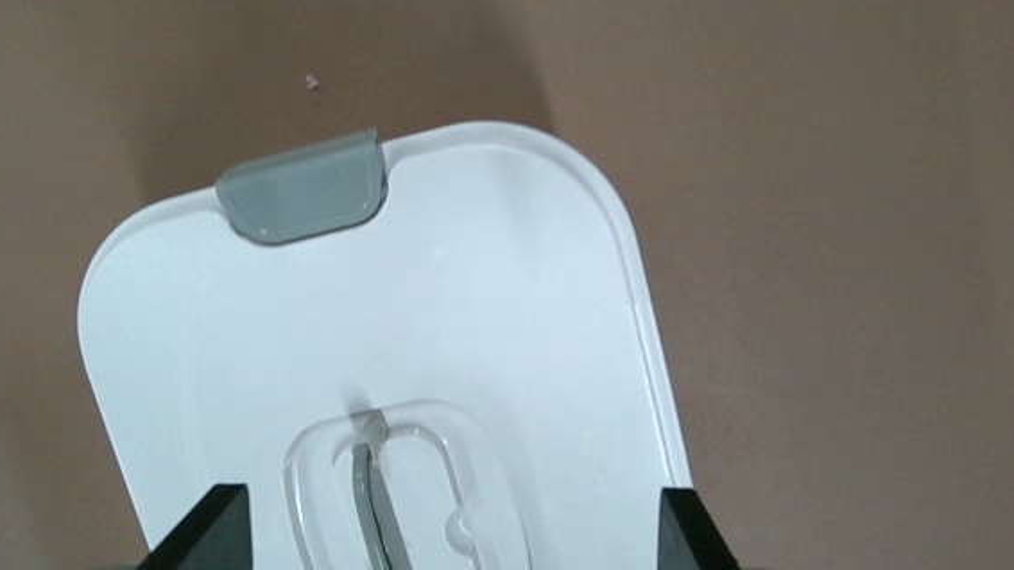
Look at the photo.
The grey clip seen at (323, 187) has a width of 32 mm.
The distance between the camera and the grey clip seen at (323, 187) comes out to 255 mm.
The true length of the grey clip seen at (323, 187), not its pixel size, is 63 mm.
